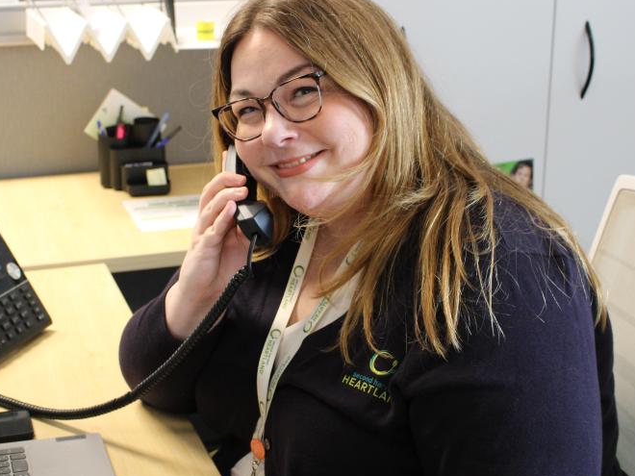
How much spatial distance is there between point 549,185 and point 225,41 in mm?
1353

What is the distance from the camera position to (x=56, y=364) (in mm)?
1315

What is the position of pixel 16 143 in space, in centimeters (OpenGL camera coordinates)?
(-74, 23, -225)

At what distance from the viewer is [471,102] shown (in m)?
2.20

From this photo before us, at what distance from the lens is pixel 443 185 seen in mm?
1082

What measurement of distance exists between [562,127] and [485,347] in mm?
1458

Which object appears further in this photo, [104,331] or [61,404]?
[104,331]

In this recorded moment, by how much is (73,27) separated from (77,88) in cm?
32

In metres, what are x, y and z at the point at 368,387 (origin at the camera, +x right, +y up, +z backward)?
(0.06, -0.16, -1.01)

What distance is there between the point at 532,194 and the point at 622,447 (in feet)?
1.32

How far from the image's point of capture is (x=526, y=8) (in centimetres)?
216

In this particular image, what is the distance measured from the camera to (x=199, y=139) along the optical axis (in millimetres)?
2416

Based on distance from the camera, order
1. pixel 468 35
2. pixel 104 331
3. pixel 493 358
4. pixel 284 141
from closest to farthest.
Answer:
pixel 493 358 → pixel 284 141 → pixel 104 331 → pixel 468 35

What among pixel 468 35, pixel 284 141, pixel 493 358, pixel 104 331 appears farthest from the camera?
pixel 468 35

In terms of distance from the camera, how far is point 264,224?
120cm

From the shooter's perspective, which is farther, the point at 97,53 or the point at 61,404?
the point at 97,53

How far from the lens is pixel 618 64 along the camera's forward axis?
7.43ft

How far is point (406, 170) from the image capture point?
3.56 ft

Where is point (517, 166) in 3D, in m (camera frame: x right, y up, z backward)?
(0.48, 0.17, -2.28)

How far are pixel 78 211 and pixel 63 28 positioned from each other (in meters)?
0.39

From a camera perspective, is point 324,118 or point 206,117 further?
point 206,117

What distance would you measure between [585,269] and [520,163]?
4.16 ft

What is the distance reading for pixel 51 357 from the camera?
4.40 feet
